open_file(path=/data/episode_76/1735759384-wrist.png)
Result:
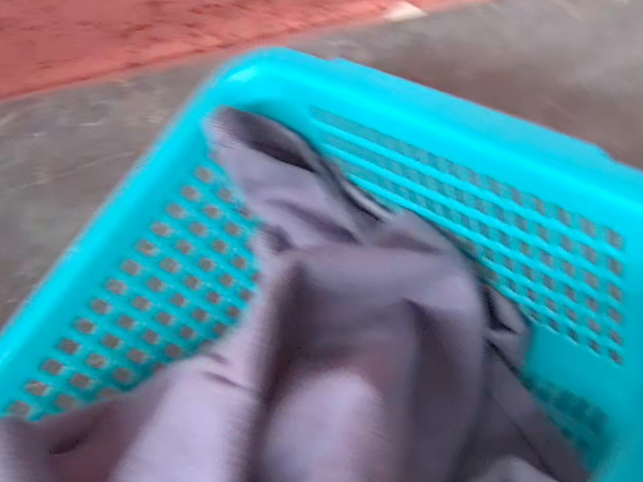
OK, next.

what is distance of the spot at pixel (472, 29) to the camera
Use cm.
42.9 cm.

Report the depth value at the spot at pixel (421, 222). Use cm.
The depth is 29.9 cm.

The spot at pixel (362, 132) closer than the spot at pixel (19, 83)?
Yes

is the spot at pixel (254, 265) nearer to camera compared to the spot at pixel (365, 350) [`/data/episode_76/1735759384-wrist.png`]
No

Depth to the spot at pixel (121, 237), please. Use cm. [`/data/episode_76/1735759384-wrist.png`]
33.3 cm.

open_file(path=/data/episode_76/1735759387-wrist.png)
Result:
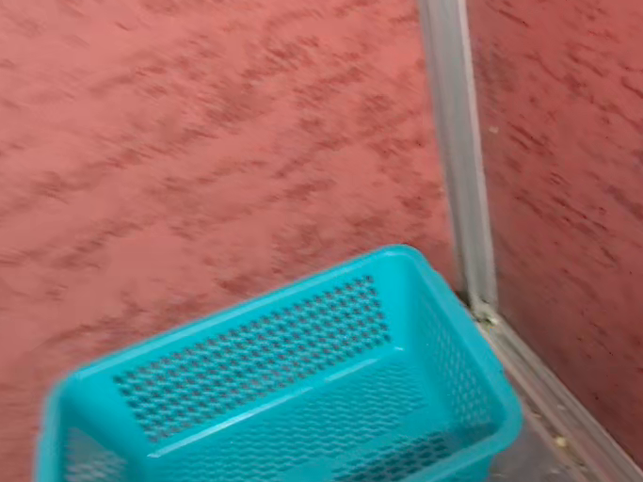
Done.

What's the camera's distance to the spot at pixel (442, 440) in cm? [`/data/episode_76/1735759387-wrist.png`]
Maybe 57.9 cm.

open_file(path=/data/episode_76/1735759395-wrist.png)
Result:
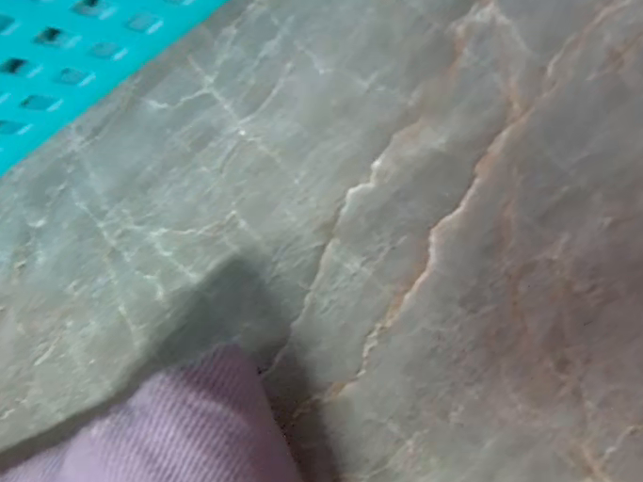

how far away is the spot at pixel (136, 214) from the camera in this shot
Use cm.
About 17.9 cm.

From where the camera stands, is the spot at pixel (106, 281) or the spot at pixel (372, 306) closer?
It looks like the spot at pixel (372, 306) is nearer.

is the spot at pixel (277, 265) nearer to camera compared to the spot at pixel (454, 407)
No

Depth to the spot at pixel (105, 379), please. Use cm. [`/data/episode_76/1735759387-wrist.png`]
Roughly 62.4 cm.

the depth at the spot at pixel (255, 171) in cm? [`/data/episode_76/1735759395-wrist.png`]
About 16.2 cm from the camera.

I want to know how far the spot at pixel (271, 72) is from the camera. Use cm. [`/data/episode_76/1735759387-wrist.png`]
About 57.8 cm from the camera.

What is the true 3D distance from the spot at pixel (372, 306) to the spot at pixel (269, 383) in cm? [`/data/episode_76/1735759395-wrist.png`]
Roughly 3.1 cm.

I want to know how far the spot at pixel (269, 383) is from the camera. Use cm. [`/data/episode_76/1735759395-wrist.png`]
15.5 cm from the camera.

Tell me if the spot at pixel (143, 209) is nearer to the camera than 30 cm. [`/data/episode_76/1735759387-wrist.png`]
No

